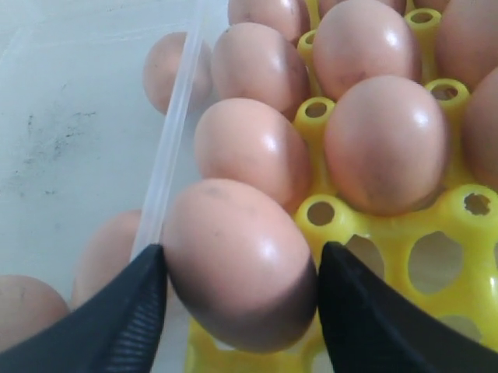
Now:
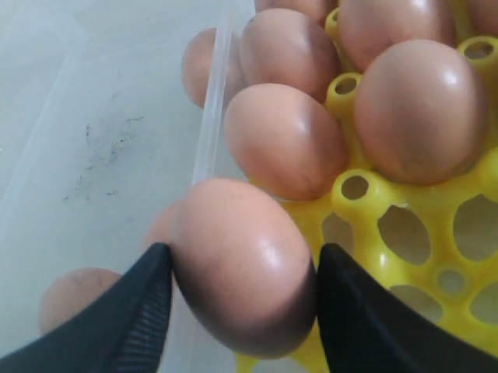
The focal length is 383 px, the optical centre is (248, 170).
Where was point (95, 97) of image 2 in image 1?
[42, 84]
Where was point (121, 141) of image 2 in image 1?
[67, 136]
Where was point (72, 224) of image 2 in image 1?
[2, 221]
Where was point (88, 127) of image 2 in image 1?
[31, 115]
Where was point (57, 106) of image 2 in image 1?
out of view
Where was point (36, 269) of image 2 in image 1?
out of view
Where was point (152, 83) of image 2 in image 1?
[107, 78]
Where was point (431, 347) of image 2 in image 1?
on the gripper
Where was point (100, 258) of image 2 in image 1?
[30, 262]
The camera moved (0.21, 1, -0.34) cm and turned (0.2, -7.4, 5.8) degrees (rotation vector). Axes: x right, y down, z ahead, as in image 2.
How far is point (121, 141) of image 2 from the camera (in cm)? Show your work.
In image 1: (67, 136)
Lens distortion: small
With the camera's turn undone = (67, 136) rotated by (-0.2, 7.4, -5.8) degrees = (122, 154)
Parallax in y = 154 - 141 = 13 px
Pixels from centre = 154 - 170 = -16 px
Depth = (focal length * move down - pixels from centre * move ahead) / parallax = (383 * 1 - (-16) * (-0.34)) / 13 = (383 - 5.44) / 13 = 377.56 / 13 = 29.0 cm
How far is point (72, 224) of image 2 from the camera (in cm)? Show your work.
In image 1: (2, 221)
Lens distortion: small
With the camera's turn undone = (2, 221) rotated by (-0.2, 7.4, -5.8) degrees = (73, 239)
Parallax in y = 239 - 224 = 15 px
Pixels from centre = 239 - 170 = 69 px
Depth = (focal length * move down - pixels from centre * move ahead) / parallax = (383 * 1 - 69 * (-0.34)) / 15 = (383 - (-23.46)) / 15 = 406.46 / 15 = 27.1 cm
